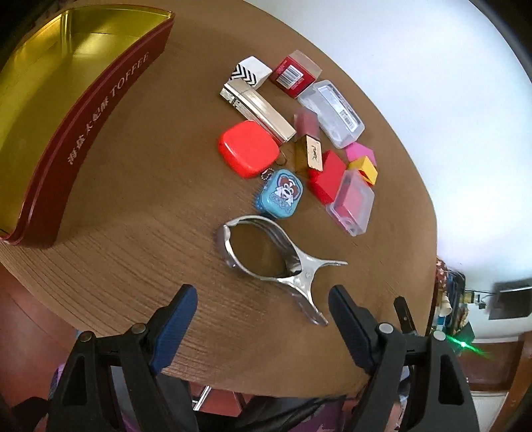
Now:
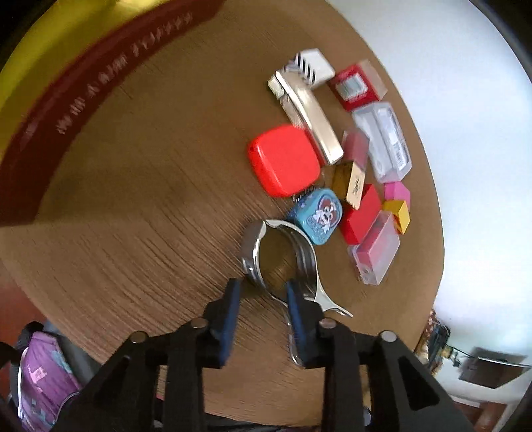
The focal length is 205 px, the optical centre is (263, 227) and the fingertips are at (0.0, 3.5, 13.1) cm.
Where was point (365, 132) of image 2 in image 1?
[313, 109]
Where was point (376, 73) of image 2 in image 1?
[308, 58]
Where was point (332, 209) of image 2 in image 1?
[291, 184]
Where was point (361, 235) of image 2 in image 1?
[334, 194]
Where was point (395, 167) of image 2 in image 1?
[349, 132]
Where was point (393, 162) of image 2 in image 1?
[346, 128]
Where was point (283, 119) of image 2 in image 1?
[239, 117]
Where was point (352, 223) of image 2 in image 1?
[322, 184]
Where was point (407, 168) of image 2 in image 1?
[360, 129]
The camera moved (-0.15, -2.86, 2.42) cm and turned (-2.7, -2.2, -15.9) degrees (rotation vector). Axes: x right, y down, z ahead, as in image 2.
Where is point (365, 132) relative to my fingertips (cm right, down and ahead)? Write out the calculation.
In image 1: (313, 109)
Lens distortion: too large to triangulate
Depth by eye ≈ 17.8 cm
Right of the camera ≈ 10.7 cm
Down from the camera ≈ -10.0 cm
From the fingertips = (right, down, depth) - fingertips = (10.7, -10.0, 17.8) - (0.0, 3.5, 13.1) = (10.7, -13.5, 4.7) cm
If I closed now, would that point be between the fingertips? no
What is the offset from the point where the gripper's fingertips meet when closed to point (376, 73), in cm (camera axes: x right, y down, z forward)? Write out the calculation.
In image 1: (308, 58)
Lens distortion: significant, but it mostly cancels in the depth
With the camera's turn undone = (308, 58) rotated by (2.7, 2.2, 15.9) degrees = (367, 60)
Parallax in y = 60 - 73 = -13 px
Pixels from centre = 60 - 227 = -167 px
Depth = (focal length * move down - pixels from centre * move ahead) / parallax = (205 * (-2.86) - (-167) * 2.42) / (-13) = (-586.3 - (-404.14)) / (-13) = -182.16 / (-13) = 14.0 cm
Right of the camera ≈ 11.6 cm
Down from the camera ≈ -15.9 cm
From the fingertips = (right, down, depth) - fingertips = (11.6, -15.9, 14.0) - (0.0, 3.5, 13.1) = (11.6, -19.4, 0.9) cm
If I closed now, would that point be between the fingertips? no
